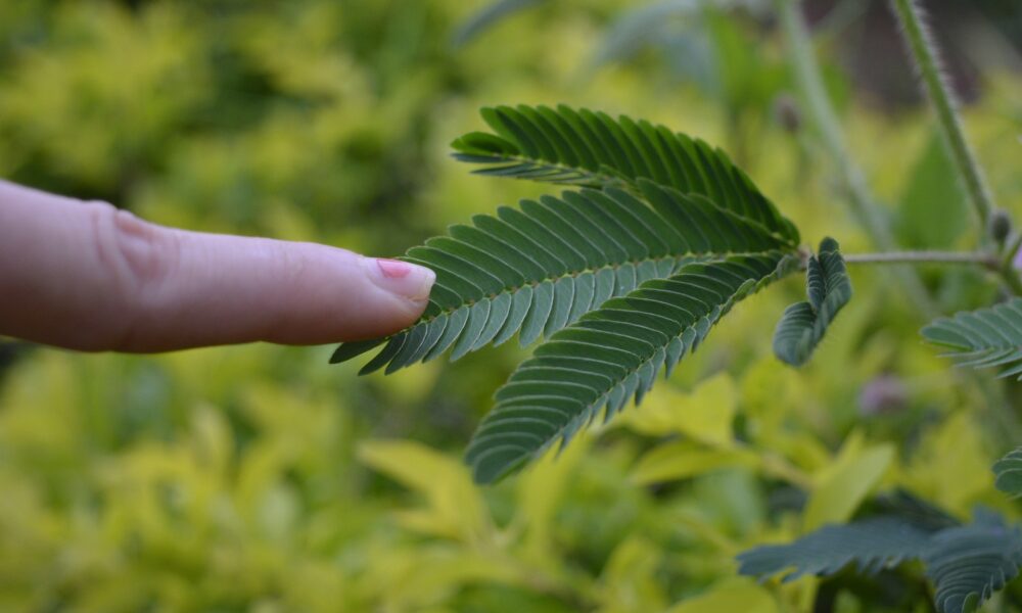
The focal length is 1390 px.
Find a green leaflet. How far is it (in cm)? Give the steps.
Position in the image: (556, 266)
Edge pixels: (331, 360), (760, 225)
Size in pixels = sqrt((760 - 331)^2 + (360 - 225)^2) = 450 px
True size: about 4.8 cm
Depth = focal length * true size / size in pixels = 1390 * 4.8 / 450 = 14.8 cm
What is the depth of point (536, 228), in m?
0.15
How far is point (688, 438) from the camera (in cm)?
19.1
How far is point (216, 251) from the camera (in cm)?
13.8
